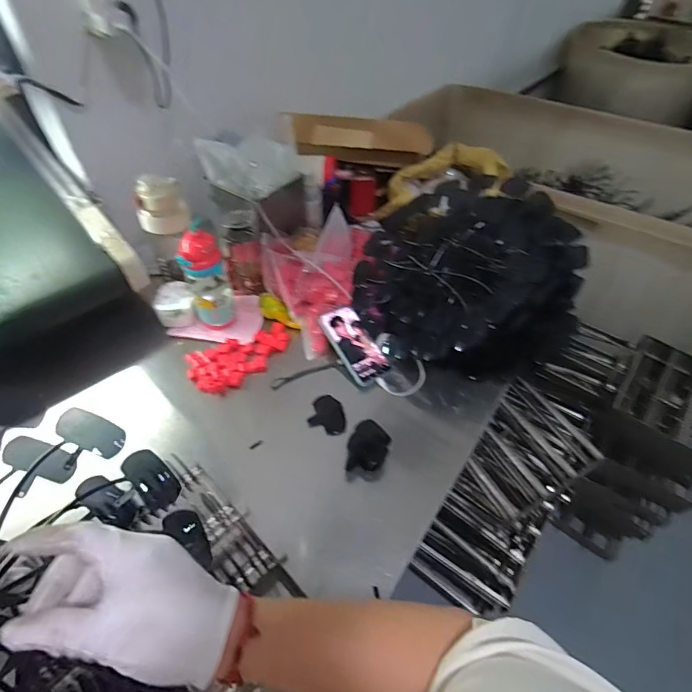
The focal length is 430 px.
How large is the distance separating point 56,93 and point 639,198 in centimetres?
166.5

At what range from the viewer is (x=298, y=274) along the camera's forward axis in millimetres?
855

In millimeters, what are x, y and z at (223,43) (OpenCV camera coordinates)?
(-382, -947, 1347)

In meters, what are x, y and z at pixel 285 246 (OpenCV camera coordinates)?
(-0.123, -0.200, 0.868)

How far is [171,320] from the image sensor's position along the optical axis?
2.831ft

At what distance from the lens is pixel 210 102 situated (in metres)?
1.43

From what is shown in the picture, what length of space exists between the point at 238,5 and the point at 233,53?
0.13 m

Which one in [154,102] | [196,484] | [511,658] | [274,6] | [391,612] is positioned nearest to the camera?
[511,658]

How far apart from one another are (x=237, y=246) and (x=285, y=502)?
39.59 inches

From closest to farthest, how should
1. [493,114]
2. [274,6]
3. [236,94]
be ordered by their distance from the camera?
[274,6] → [236,94] → [493,114]

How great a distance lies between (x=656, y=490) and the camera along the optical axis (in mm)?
1146

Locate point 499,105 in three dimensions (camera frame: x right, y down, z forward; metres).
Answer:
(0.602, -0.941, 1.669)

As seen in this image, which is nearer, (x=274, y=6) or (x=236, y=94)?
(x=274, y=6)

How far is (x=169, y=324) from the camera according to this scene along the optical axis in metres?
0.87

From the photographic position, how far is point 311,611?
0.991ft

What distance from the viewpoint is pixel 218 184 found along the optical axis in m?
0.87

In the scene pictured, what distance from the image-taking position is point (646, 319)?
46.61 inches

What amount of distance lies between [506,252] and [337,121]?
557mm

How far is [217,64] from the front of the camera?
1.37m

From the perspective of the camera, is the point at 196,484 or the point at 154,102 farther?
the point at 154,102

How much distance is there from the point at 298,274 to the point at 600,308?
929 mm

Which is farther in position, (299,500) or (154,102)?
(299,500)

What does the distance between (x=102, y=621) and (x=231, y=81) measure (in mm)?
1585
